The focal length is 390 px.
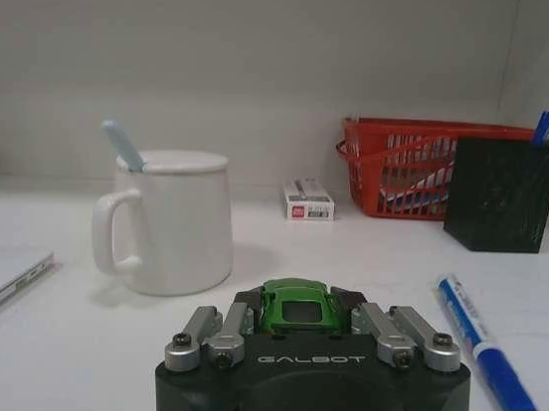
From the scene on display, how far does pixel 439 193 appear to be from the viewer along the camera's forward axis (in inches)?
18.20

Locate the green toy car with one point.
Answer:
[298, 303]

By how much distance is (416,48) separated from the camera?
0.566 metres

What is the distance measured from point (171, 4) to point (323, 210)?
376 mm

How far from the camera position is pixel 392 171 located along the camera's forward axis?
0.455 m

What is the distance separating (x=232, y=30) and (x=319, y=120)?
0.600ft

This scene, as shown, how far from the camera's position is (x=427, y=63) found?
572 mm

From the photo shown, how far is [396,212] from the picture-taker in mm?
474

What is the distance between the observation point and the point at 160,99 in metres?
0.599

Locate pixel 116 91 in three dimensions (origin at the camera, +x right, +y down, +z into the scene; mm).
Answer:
(-240, -174, 599)

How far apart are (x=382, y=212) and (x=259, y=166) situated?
0.741 feet

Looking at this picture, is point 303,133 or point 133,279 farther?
point 303,133

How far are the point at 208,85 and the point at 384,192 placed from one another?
310mm

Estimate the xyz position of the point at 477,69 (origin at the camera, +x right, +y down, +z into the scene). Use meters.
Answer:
(0.301, -0.201, 0.572)

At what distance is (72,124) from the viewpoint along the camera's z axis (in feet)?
2.023

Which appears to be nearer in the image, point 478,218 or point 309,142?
point 478,218

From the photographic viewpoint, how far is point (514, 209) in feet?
1.191

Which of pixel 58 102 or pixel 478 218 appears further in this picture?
pixel 58 102
